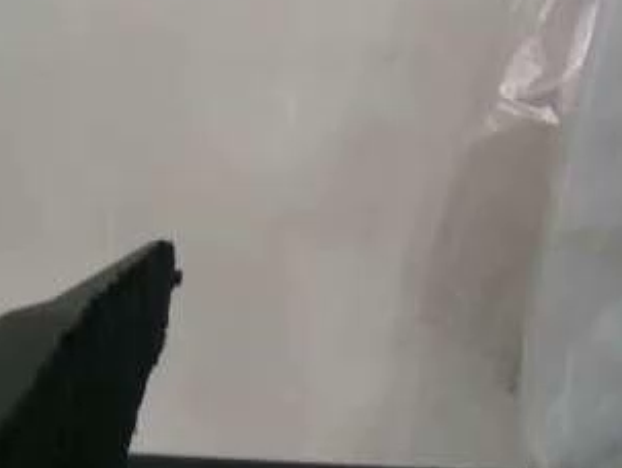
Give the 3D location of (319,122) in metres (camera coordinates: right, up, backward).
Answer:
(0.005, 0.041, -0.325)

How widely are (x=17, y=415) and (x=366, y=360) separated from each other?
0.336 metres

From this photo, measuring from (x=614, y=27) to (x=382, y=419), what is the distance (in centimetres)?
27.7

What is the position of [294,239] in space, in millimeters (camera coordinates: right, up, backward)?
(-7, -2, -361)

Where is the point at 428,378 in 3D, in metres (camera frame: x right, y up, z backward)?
(0.076, -0.070, -0.420)

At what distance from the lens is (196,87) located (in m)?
0.315

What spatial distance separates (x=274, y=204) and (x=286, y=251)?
1.00 inches

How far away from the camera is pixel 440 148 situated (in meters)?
0.334

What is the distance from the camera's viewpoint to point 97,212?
13.73 inches

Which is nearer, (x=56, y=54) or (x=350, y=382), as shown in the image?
(x=56, y=54)

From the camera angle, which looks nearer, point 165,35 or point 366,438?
point 165,35

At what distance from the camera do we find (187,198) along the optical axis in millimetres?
346

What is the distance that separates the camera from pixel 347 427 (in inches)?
17.42

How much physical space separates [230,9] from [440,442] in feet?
0.888

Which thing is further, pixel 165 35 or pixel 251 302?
pixel 251 302

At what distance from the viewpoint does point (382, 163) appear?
1.109ft

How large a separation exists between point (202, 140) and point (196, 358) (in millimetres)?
118

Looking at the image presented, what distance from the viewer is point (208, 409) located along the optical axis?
0.428 m

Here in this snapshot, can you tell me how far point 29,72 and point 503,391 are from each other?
1.016 ft

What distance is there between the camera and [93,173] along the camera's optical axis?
33.7 centimetres

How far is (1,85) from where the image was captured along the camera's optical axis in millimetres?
313
